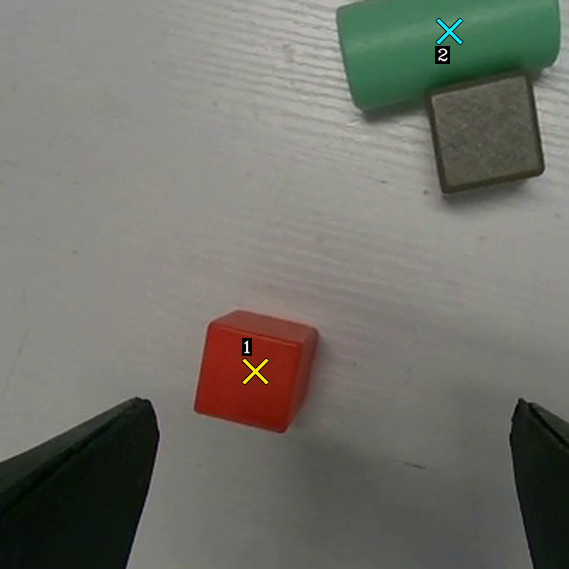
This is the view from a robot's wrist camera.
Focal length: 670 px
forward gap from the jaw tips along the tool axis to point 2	100 millimeters.
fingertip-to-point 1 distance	60 millimeters.
